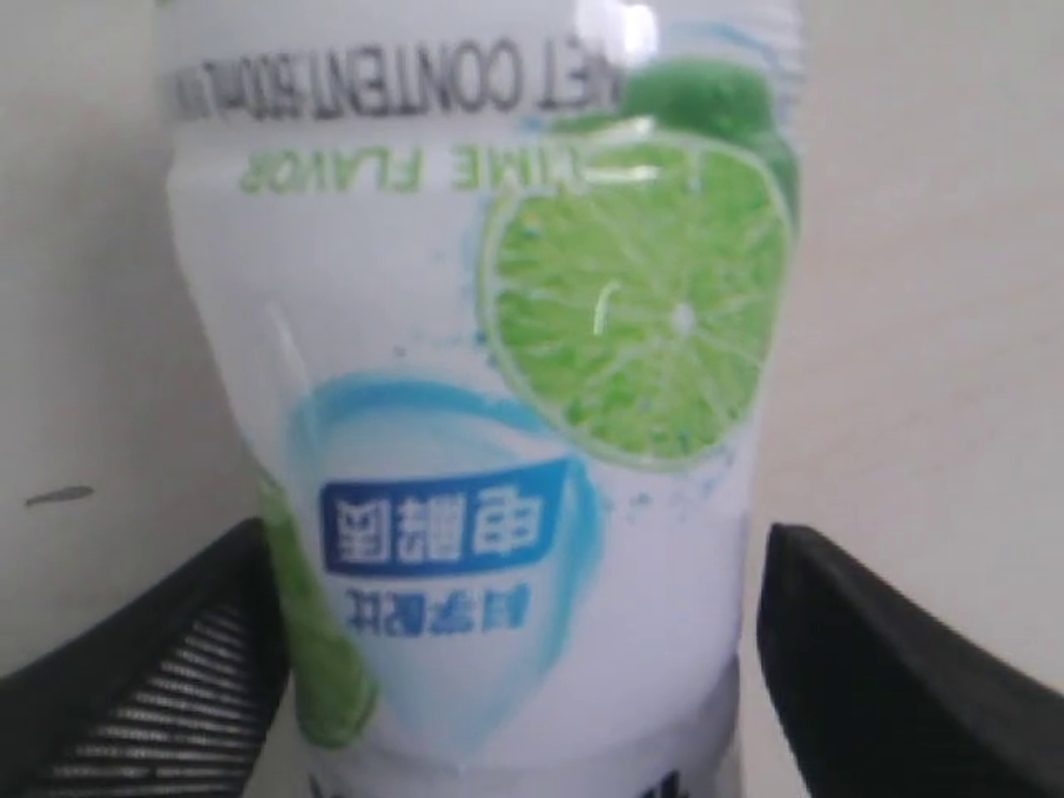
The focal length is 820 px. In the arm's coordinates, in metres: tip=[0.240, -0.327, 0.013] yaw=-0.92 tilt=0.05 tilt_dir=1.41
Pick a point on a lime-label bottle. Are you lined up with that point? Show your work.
Lime-label bottle: at (499, 333)
Going straight down, the gripper lands at: (540, 579)
Error right in the picture ≈ -0.003 m
Error up in the picture ≈ 0.049 m
Picture right, in the arm's axes = (cos(yaw), sin(yaw)) = (cos(-0.92), sin(-0.92)) = (0.606, -0.796)
Picture up, in the arm's axes = (-sin(yaw), cos(yaw)) = (0.796, 0.606)
Move = error right × picture right + error up × picture up = -0.003 × (0.606, -0.796) + 0.049 × (0.796, 0.606) = (0.037, 0.032) m
Target = tip + move = (0.240, -0.327) + (0.037, 0.032) = (0.277, -0.295) m
Distance to move = √(0.037² + 0.032²) = 0.049 m
Lined up (within 0.02 m)? 0.049 ≥ 0.02, so no
